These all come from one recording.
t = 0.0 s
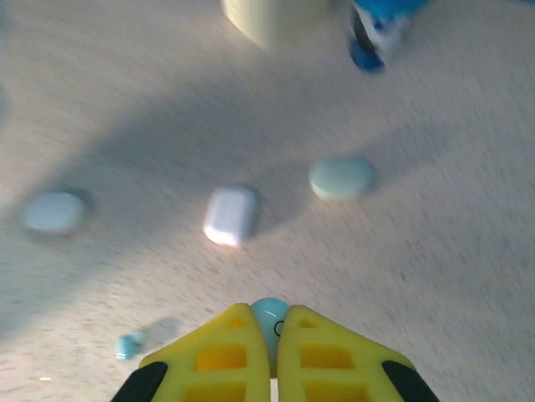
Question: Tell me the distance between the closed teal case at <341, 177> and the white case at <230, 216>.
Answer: 114 millimeters

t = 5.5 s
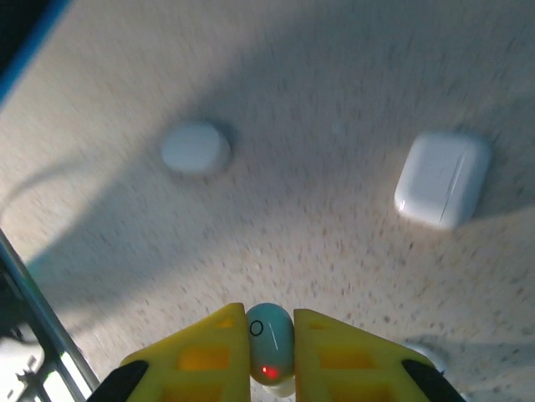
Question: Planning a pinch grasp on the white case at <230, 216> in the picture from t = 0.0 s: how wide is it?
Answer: 49 millimeters

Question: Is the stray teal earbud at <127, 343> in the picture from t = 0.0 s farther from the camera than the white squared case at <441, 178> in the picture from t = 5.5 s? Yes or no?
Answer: Yes

